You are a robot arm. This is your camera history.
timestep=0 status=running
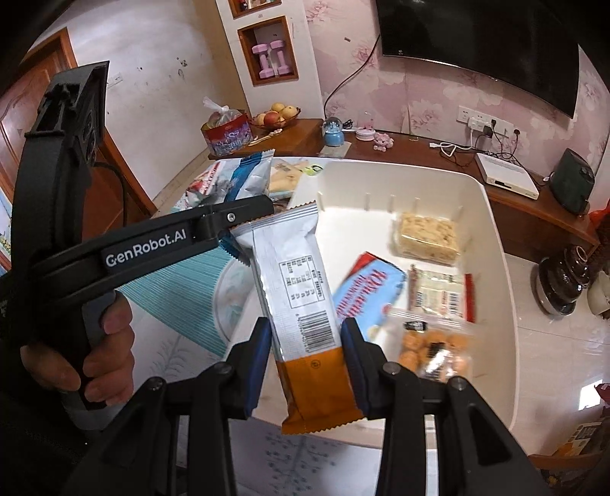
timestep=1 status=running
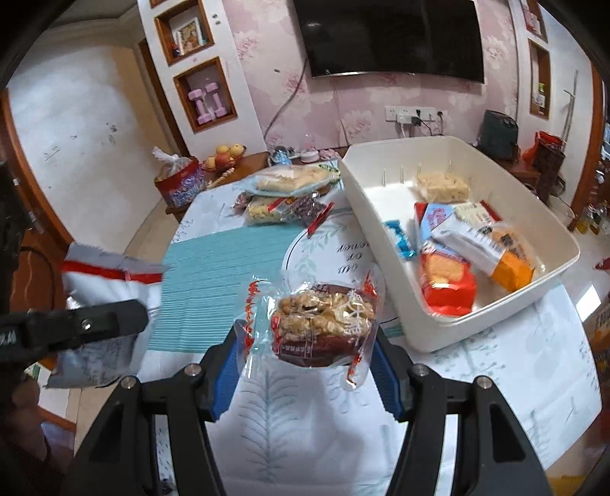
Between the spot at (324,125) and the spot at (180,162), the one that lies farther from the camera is the spot at (324,125).
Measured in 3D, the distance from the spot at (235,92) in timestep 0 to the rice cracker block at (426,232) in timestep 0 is 115.6 in.
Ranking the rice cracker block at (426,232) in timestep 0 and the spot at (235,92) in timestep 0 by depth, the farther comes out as the spot at (235,92) in timestep 0.
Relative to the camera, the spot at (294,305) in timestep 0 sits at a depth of 4.4 in.
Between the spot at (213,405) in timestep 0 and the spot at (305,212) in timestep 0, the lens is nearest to the spot at (213,405) in timestep 0.
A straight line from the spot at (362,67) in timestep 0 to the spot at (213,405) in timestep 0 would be 52.4 in long.
